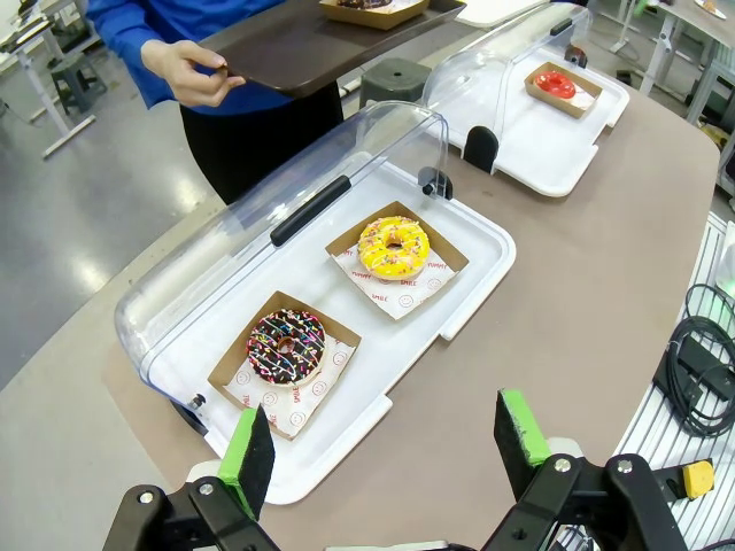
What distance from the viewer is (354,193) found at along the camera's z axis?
0.626 meters

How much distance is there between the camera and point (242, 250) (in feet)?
1.174

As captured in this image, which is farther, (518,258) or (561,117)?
(561,117)

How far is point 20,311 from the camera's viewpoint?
159.4 centimetres

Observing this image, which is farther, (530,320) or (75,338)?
(75,338)

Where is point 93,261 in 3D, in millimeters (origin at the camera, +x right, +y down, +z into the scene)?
(-1330, -99, 1722)

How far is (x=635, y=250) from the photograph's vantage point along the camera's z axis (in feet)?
1.819

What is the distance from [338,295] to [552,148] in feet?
1.519

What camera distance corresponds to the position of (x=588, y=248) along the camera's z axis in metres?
0.560

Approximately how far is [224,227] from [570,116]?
27.09 inches

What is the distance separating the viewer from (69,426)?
1.295m

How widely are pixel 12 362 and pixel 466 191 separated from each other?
2.110 meters

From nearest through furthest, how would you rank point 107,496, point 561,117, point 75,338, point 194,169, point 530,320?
point 530,320
point 561,117
point 107,496
point 75,338
point 194,169

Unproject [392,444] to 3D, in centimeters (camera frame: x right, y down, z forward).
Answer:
(2.8, 18.3, 44.2)

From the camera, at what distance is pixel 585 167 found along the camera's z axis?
609 mm

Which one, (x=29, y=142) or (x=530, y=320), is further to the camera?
(x=29, y=142)

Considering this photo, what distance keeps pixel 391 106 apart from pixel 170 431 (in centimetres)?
48.1

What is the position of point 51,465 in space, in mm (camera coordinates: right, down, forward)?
(-1271, 741, 1205)

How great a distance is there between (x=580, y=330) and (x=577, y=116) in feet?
1.494

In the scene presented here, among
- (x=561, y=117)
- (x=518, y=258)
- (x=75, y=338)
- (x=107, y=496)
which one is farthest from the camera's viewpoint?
(x=75, y=338)

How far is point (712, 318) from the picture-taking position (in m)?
0.633

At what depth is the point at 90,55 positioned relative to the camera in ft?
10.103

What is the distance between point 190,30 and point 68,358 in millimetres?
1525
